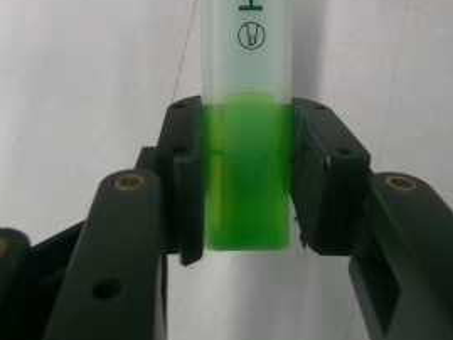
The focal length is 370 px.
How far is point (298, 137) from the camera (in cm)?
9.1
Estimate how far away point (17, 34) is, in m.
0.178
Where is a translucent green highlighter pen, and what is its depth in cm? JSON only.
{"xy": [246, 17], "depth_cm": 8.8}
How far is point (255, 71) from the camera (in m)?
0.089
